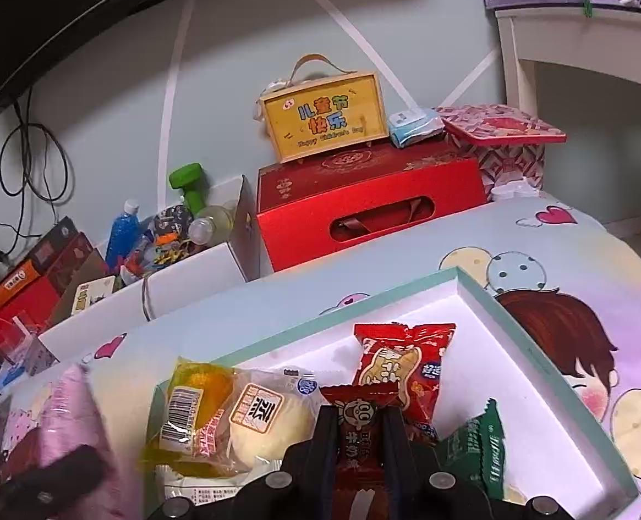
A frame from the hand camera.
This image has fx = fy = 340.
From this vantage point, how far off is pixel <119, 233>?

roughly 618 mm

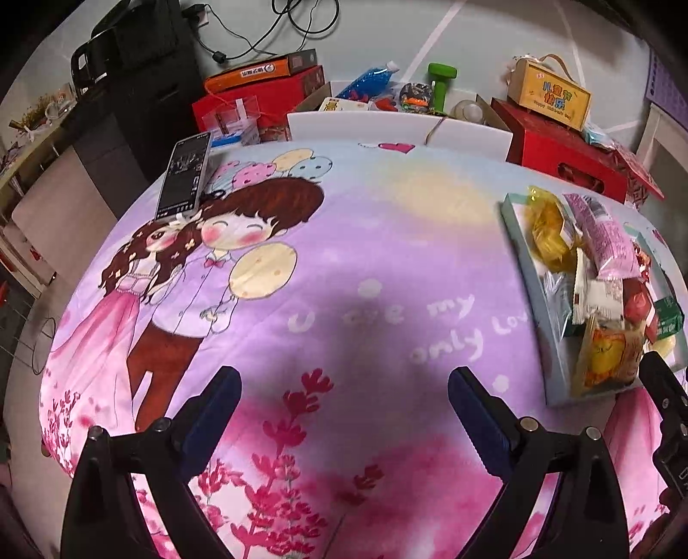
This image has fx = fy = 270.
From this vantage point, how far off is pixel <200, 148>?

roughly 322 mm

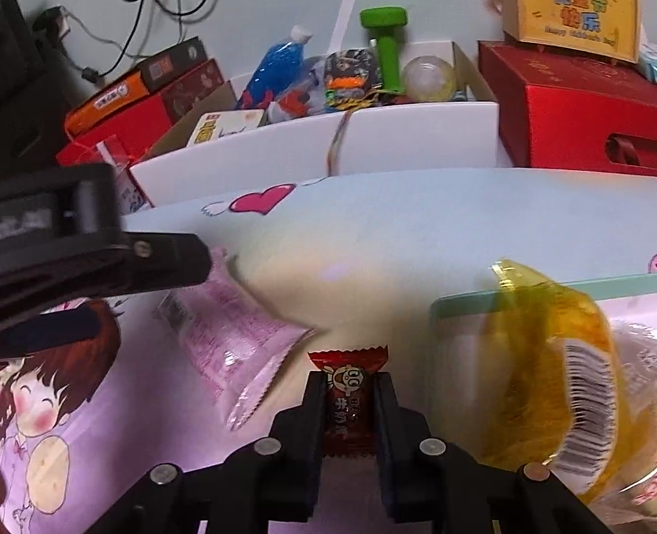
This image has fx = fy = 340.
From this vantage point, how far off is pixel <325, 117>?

roughly 283 mm

